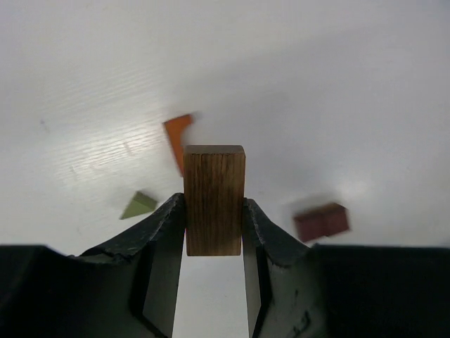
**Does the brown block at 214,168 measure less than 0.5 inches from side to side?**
no

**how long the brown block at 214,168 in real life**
2.3 inches

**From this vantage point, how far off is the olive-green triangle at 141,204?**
11.4 inches

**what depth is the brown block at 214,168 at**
5.2 inches

